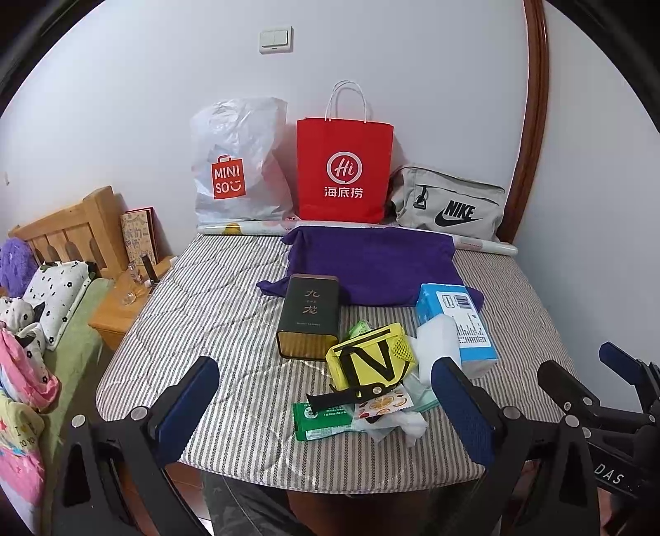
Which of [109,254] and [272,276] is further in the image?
[109,254]

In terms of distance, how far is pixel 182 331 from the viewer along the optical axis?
0.38m

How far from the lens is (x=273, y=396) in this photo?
0.31m

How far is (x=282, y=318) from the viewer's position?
331 millimetres

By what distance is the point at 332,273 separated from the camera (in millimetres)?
495

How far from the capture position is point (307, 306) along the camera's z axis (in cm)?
34.7

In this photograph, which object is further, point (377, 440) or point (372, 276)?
point (372, 276)

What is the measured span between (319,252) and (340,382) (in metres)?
0.32

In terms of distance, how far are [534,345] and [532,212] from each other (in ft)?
1.67

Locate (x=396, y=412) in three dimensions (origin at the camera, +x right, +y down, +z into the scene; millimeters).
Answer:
(84, 150, 267)

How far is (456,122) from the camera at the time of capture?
55.5 cm

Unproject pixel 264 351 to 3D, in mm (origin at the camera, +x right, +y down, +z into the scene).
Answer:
(-91, 96, 358)

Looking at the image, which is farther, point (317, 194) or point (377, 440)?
point (317, 194)

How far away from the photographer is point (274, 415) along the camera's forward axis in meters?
0.29

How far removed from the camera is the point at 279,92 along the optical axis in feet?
1.72

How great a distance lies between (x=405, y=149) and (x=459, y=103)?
0.777 ft

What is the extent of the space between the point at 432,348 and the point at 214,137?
605 millimetres
